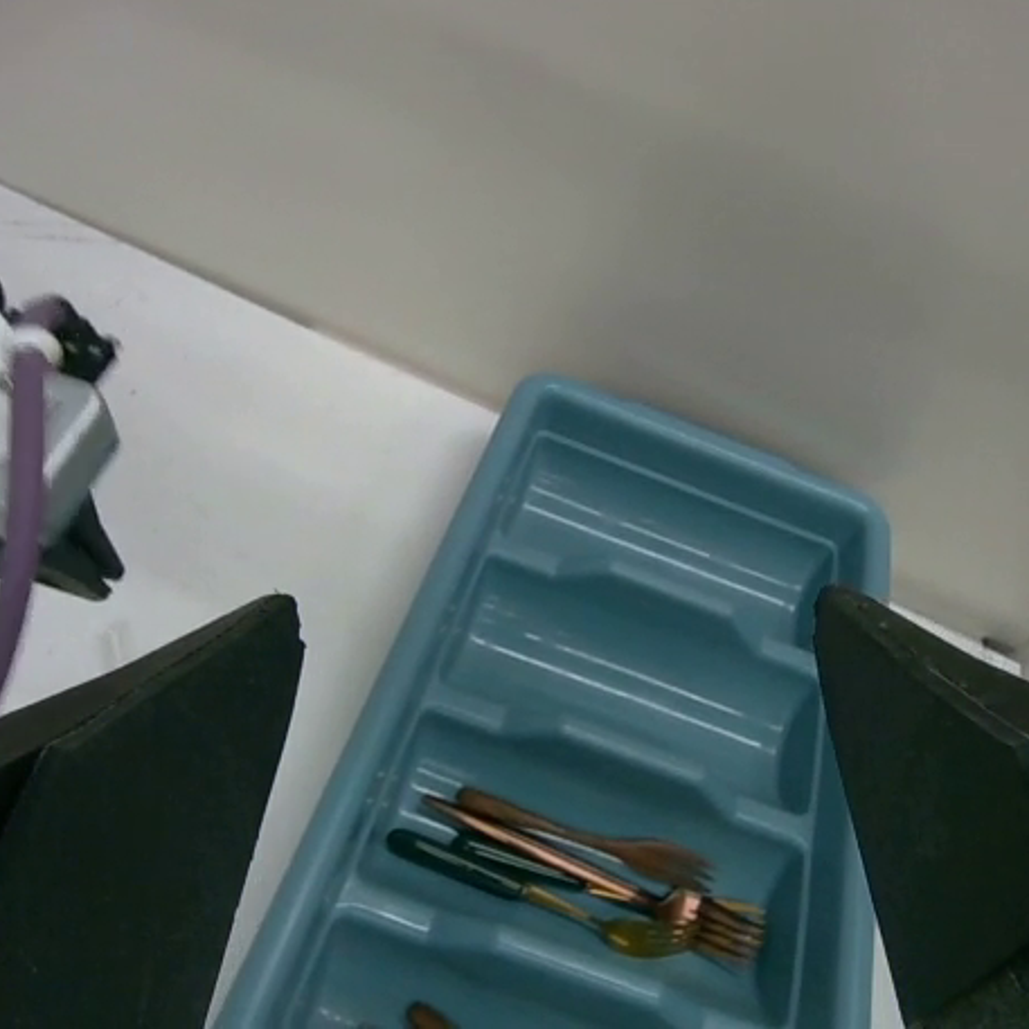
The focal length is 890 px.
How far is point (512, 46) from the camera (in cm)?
52.4
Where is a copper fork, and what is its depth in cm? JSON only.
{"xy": [656, 859], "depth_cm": 53.3}
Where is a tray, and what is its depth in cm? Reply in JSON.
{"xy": [600, 663], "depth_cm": 60.5}
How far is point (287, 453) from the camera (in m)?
0.666
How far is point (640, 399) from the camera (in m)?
0.693
